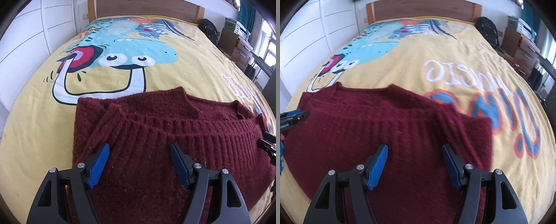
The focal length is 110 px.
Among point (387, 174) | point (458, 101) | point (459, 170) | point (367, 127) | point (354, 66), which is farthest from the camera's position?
point (354, 66)

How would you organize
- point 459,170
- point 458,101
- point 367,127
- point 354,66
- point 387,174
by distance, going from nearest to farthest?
1. point 459,170
2. point 387,174
3. point 367,127
4. point 458,101
5. point 354,66

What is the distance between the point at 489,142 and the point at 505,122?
0.08 meters

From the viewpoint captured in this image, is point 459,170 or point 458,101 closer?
point 459,170

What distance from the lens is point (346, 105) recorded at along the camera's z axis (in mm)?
163

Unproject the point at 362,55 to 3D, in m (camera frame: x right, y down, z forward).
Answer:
(-0.225, -0.260, 0.355)

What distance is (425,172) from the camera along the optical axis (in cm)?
9.7

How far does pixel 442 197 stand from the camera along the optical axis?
79mm

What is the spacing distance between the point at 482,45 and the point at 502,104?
69.2cm

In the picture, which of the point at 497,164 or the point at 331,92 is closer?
the point at 497,164

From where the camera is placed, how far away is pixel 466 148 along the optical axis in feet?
0.35

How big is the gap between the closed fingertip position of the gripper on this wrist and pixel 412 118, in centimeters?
3.6

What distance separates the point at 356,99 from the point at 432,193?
196mm

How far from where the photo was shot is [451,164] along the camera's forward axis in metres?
0.08

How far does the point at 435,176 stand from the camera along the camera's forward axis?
9.4cm

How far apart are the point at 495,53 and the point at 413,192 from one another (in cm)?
86.8

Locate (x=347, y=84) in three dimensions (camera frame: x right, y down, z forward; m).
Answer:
(-0.178, -0.086, 0.231)

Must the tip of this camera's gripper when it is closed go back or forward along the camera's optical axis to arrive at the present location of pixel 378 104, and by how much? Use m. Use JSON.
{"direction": "forward", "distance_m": 0.039}

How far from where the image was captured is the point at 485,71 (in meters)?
0.27

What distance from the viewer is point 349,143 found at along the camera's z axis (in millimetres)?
116

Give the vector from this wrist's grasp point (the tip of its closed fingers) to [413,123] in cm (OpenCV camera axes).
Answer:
(-0.3, -2.9, 0.2)

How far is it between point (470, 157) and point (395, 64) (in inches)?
11.24

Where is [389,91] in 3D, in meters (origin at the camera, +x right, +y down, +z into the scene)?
(-0.048, -0.047, 0.184)

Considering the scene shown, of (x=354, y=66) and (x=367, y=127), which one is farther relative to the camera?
(x=354, y=66)

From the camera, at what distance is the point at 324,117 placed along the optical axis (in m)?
0.14

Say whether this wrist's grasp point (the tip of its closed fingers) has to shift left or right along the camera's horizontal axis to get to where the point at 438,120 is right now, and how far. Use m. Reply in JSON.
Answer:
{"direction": "right", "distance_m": 0.026}

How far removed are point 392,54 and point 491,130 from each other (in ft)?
1.20
